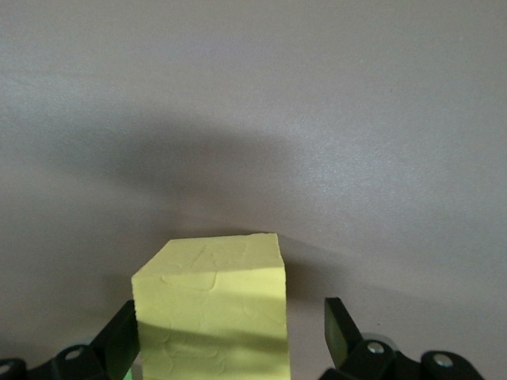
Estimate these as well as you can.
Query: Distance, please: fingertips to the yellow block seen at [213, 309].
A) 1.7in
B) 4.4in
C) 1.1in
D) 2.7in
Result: A
